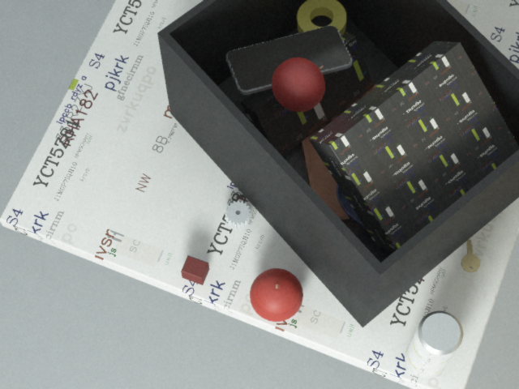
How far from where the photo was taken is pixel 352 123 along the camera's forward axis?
129.9cm

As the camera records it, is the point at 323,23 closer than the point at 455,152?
No

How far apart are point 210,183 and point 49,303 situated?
0.931m

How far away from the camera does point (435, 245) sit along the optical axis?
133.8 cm

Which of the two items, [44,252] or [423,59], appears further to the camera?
[44,252]

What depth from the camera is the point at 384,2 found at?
1.484m

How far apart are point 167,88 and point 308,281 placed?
1.035ft

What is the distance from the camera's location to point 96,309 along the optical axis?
7.635 ft

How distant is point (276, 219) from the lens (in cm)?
144.5

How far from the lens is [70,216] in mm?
1496

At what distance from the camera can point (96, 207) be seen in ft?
4.923

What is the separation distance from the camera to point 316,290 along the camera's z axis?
1.458m

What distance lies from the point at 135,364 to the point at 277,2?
103.2 cm

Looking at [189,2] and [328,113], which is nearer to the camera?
[328,113]

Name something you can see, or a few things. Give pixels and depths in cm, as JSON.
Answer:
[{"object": "key", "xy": [470, 259], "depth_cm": 147.0}, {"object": "block", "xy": [195, 270], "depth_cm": 143.7}]

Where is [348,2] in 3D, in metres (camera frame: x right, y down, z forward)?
(0.125, -0.271, 1.574)

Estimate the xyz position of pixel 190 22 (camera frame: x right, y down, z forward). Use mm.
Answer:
(-85, -210, 1364)

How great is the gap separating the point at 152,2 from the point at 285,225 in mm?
416
